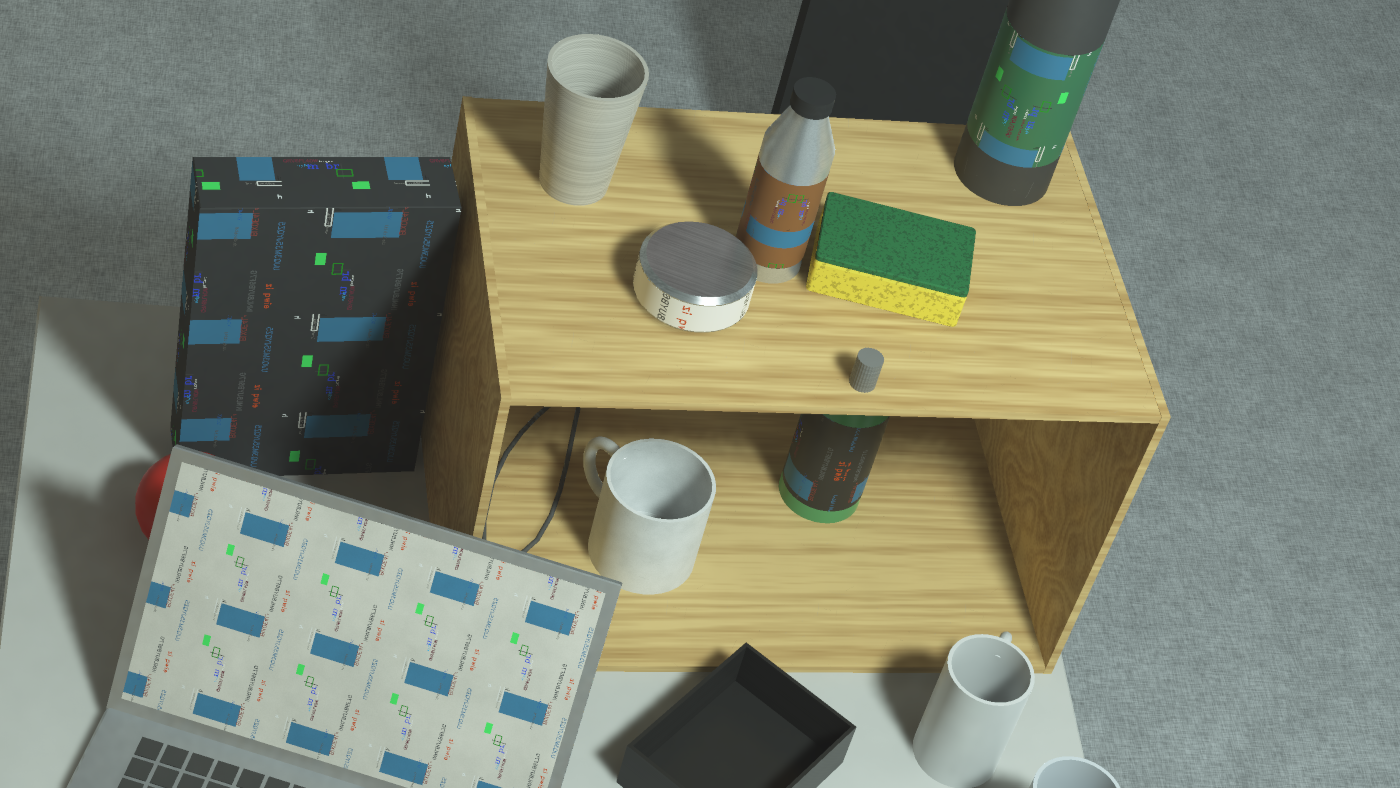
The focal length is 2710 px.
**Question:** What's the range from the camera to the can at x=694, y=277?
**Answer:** Roughly 1.90 meters.

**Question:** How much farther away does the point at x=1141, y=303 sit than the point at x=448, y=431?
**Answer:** Roughly 1.46 meters.

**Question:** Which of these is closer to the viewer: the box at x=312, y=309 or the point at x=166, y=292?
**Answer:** The box at x=312, y=309.

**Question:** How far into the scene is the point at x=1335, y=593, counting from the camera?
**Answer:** Roughly 3.23 meters.

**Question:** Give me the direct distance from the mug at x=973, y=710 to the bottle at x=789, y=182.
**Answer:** Roughly 0.42 meters.

